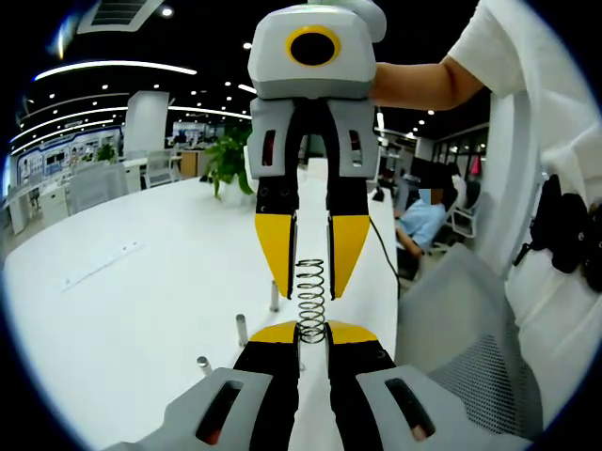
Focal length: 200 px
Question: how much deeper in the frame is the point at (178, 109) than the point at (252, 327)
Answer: Approximately 4.008 metres.

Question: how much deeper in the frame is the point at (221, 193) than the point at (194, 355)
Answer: Approximately 0.578 metres.

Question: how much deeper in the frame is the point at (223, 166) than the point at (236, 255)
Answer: Approximately 0.209 metres.

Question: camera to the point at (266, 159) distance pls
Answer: Approximately 0.117 metres.

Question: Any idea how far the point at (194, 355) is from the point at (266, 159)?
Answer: Approximately 0.254 metres.

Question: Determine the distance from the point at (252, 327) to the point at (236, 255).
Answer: Approximately 0.205 metres.

